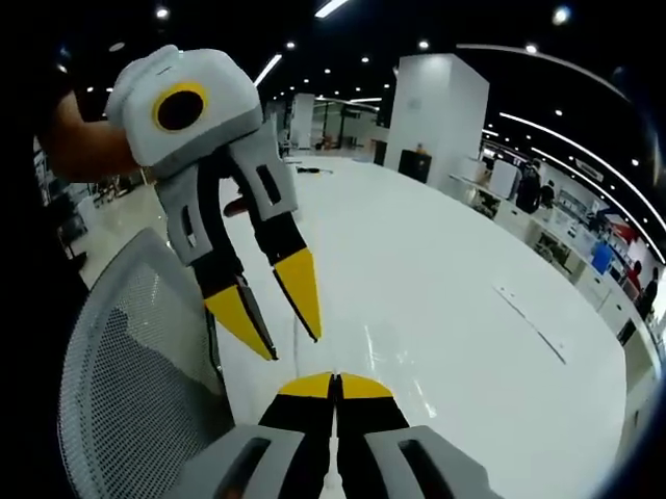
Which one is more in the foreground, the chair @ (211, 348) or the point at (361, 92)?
chair @ (211, 348)
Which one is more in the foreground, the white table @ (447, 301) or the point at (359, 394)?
point at (359, 394)
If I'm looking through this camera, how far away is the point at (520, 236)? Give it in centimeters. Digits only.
152.1
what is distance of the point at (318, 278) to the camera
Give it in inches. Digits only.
15.9
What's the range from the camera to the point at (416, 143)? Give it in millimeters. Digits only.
2153
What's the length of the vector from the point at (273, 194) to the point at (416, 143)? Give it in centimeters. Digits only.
267.1
